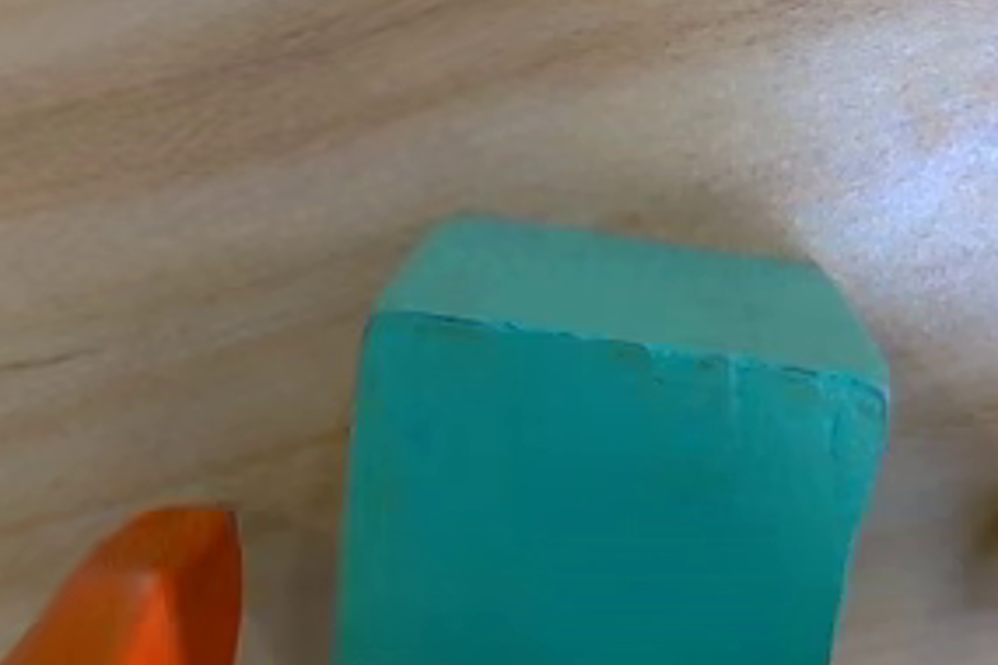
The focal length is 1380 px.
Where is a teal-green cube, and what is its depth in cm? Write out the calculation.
Location: (597, 519)
Endpoints: (349, 484), (852, 553)
Size in pixels = sqrt((852 - 349)^2 + (553 - 484)^2) = 508 px
Real size: about 4.0 cm
Distance = focal length * real size / size in pixels = 1380 * 4.0 / 508 = 10.9 cm
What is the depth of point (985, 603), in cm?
15.2
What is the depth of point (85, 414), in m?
0.151
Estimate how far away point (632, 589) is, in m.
0.109
